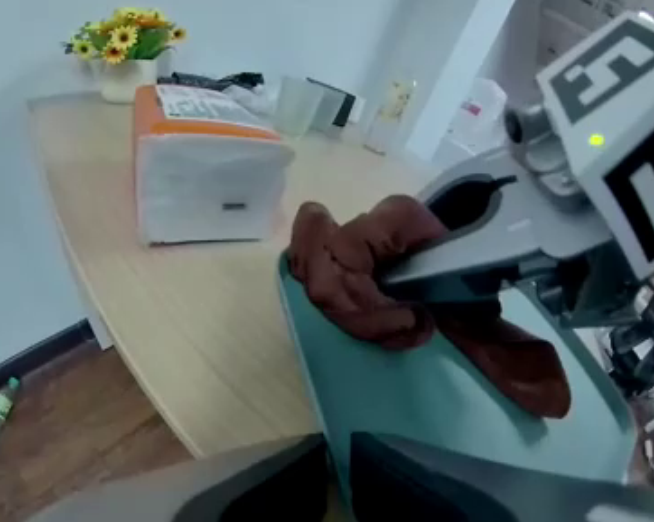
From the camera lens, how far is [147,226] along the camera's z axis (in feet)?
0.48

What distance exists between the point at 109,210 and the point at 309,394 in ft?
0.63

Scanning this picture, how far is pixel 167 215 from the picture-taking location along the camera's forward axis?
0.491ft

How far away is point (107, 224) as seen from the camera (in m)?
0.16

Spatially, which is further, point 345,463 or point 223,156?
point 223,156

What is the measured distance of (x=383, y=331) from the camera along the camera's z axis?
14.8 cm

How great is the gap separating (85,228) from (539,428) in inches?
13.15

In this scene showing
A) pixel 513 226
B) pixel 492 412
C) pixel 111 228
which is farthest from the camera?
pixel 111 228

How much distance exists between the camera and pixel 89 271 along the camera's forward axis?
12.7cm

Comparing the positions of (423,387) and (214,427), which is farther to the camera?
(423,387)

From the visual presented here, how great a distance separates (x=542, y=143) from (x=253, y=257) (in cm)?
17.7

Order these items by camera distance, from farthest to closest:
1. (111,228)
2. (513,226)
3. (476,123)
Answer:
1. (476,123)
2. (111,228)
3. (513,226)

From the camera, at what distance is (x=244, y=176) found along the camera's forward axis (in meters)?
0.16

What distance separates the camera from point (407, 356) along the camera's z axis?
0.15 metres

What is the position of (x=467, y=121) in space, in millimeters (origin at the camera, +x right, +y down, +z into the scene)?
(978, -1020, 1753)

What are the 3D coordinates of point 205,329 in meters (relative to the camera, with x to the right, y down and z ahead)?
(-0.062, 0.033, 0.128)

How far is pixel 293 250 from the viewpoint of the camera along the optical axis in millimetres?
173

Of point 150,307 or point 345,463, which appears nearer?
point 345,463

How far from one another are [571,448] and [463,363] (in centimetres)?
11.0

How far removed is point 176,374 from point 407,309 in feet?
0.41

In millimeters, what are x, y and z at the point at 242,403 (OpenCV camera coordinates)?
(-37, 61, 105)

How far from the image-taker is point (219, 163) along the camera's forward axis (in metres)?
0.15

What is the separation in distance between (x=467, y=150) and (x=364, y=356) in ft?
6.83
